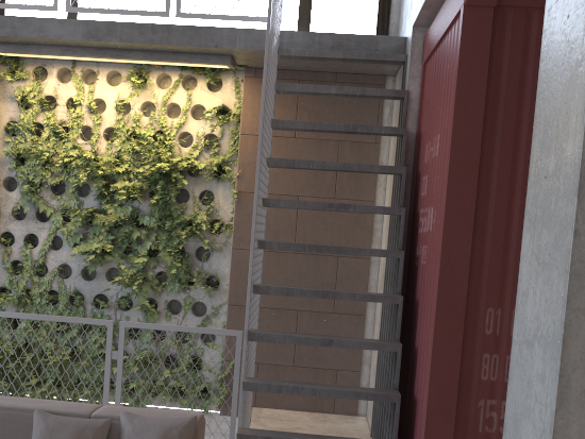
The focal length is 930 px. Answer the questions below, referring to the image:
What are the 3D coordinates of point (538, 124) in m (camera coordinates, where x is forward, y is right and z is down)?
(2.69, 0.68, -0.26)

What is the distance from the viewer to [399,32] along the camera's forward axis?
831 cm

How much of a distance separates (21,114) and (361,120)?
10.1 feet

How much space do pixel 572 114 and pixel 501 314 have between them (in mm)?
2999

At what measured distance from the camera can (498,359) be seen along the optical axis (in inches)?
205

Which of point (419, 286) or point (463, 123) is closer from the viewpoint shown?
point (463, 123)

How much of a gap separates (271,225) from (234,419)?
7.99 ft

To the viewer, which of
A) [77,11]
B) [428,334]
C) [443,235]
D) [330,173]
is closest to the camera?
[443,235]

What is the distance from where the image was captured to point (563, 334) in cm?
223

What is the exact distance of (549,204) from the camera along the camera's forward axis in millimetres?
2479

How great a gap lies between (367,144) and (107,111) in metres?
2.36

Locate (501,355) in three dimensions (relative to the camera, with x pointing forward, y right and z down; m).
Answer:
(5.20, 1.15, 0.76)

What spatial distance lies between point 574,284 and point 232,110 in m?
6.42

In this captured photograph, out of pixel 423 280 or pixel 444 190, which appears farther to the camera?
pixel 423 280

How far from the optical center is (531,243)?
2.64m

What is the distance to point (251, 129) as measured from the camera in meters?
8.27

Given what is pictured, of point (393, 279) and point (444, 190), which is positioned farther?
point (393, 279)

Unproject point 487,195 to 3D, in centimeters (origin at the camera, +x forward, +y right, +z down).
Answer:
(521, 106, -13)

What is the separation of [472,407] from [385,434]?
4.02 ft

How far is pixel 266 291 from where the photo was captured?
6.14 metres

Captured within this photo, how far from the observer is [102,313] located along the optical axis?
8.46 m

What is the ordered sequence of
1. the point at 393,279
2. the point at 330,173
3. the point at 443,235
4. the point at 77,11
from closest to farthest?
the point at 443,235 < the point at 393,279 < the point at 77,11 < the point at 330,173

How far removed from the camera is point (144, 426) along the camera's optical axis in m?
4.08
